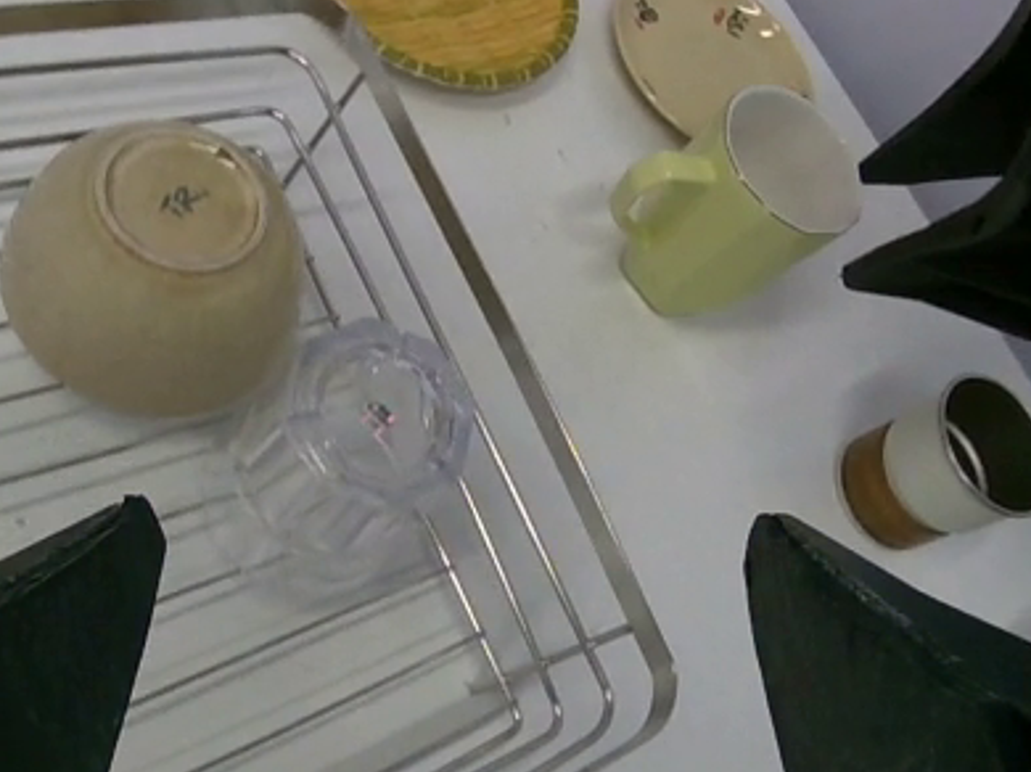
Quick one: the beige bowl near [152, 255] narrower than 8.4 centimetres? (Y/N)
N
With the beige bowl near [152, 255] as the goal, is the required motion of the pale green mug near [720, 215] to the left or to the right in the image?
Left
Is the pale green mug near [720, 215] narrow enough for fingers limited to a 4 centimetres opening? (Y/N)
N
